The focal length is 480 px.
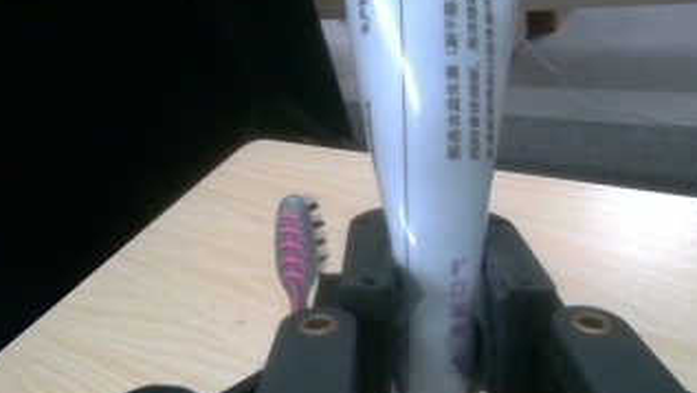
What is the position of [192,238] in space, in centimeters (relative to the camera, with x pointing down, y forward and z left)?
(3.8, 44.3, 14.1)

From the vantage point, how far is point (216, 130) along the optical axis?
1.239 m

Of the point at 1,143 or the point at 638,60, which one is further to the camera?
the point at 638,60

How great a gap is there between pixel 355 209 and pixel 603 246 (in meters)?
0.194

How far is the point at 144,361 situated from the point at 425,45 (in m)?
0.339

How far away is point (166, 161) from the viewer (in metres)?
1.099

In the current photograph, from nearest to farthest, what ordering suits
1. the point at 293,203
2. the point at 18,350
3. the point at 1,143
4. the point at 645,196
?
the point at 293,203
the point at 645,196
the point at 18,350
the point at 1,143

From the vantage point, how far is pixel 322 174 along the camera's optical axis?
462 millimetres

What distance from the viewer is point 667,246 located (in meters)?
0.284

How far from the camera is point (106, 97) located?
3.160ft

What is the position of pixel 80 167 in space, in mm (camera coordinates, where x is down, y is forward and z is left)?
(-52, 924, 496)

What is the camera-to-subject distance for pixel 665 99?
1442 mm

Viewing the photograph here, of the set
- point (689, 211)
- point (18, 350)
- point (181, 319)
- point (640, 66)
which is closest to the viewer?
point (689, 211)

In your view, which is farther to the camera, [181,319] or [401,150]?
[181,319]

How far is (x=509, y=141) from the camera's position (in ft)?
4.931

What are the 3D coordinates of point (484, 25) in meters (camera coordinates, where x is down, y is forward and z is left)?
(-0.027, 0.076, -0.022)

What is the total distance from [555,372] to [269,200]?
0.401m

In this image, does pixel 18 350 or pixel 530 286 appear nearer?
pixel 530 286

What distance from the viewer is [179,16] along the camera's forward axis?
110.1 centimetres

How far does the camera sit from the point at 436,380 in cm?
8.6

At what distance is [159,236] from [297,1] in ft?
3.849

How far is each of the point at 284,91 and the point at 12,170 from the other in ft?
2.561

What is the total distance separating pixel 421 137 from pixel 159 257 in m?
0.405
